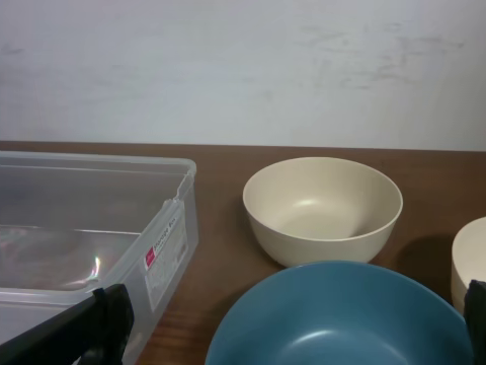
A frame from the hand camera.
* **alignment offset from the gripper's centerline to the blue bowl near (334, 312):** 3.5 cm right, 13.4 cm down
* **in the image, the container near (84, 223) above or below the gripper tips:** Above
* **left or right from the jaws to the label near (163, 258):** Left
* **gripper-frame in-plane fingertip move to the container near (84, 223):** 25.4 cm left, 14.3 cm down
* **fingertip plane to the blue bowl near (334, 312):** 12.5 cm
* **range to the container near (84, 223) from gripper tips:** 39.7 cm
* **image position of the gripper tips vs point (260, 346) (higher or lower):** Higher
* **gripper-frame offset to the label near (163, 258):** 11.1 cm left, 10.8 cm down, 15.9 cm forward
